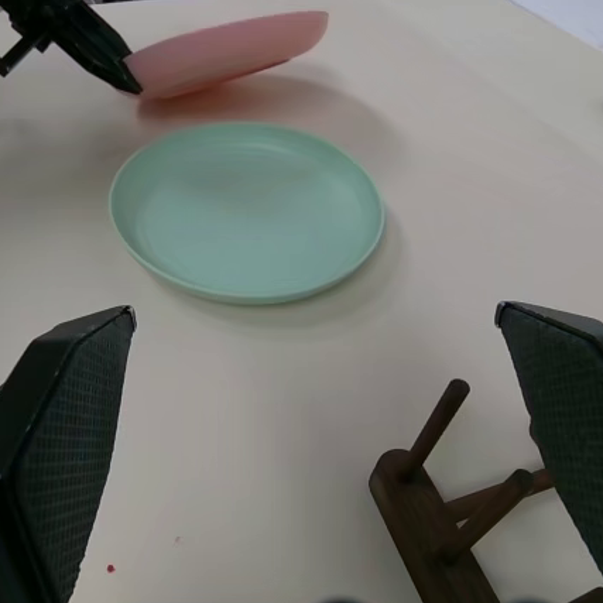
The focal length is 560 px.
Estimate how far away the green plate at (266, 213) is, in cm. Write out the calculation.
Real size ≈ 18.8 cm
Edges: (110, 213), (384, 213)
Size in the image = 384 - 110 = 274 px
Depth = focal length × real size / size in the image = 560 × 18.8 / 274 = 38.4 cm
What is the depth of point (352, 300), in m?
0.349
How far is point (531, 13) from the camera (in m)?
0.704
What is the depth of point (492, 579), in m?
0.243
